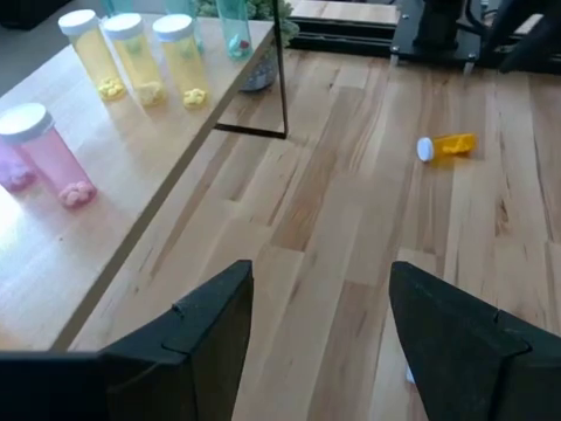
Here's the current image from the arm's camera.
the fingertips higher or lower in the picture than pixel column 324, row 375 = Higher.
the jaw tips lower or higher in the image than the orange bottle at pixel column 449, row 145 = Lower.
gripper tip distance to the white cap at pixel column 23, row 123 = 18.3 cm.
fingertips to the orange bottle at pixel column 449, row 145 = 39.3 cm.
